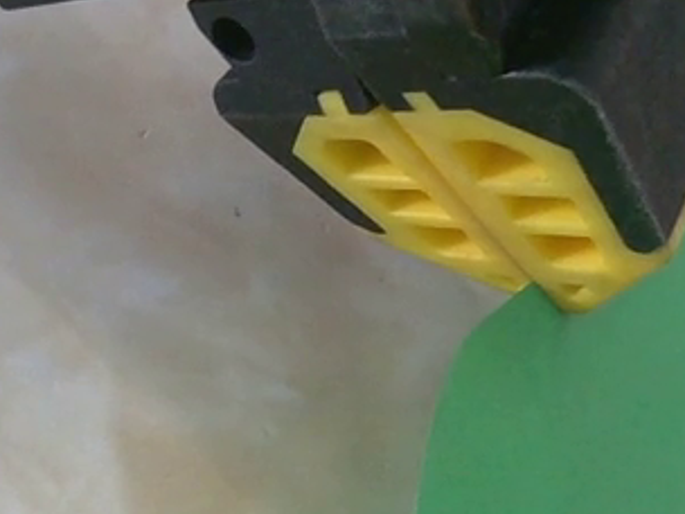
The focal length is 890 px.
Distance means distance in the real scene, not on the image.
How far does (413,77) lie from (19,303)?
9.6 centimetres

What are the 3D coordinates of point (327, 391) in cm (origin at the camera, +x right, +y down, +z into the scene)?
(-0.3, 2.6, 16.9)

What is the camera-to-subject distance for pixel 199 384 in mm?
161

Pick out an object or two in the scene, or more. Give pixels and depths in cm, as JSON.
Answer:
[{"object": "paper", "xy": [670, 467], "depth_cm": 16.9}]

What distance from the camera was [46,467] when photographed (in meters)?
0.14

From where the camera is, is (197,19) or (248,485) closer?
(197,19)

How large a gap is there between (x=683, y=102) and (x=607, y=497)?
8.4cm

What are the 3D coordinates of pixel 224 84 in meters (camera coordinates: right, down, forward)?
(-0.015, -0.021, 0.113)

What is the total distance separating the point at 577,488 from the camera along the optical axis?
0.510 ft

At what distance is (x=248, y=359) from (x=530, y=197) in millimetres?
74

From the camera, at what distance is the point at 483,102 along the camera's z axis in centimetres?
9.2

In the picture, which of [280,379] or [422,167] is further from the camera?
[280,379]

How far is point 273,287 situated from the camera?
17.7 centimetres

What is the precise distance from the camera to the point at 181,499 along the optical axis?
149 mm

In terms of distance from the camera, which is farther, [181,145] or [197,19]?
[181,145]

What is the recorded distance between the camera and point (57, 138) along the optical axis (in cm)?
18.1

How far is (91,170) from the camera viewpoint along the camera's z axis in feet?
0.59
